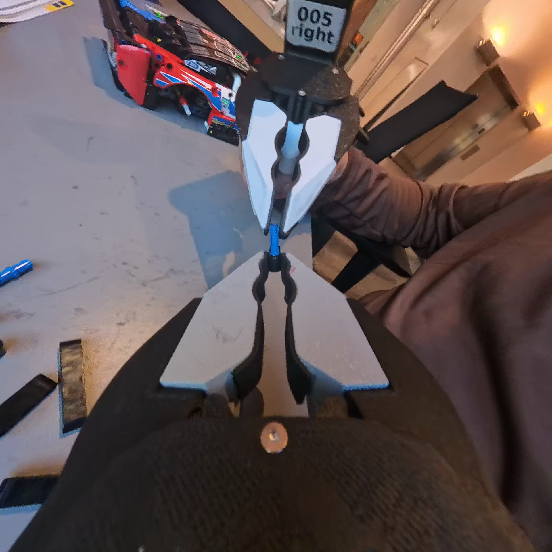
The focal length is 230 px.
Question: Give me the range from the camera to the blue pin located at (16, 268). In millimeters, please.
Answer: Its depth is about 114 mm.

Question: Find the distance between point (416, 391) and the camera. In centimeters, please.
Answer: 6.2 cm.

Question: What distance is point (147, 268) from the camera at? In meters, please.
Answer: The depth is 0.157 m.

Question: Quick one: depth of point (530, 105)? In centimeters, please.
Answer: Its depth is about 402.4 cm.

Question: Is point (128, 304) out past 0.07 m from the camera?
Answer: Yep

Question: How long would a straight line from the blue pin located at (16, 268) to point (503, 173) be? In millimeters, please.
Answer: I'd say 5663 mm.

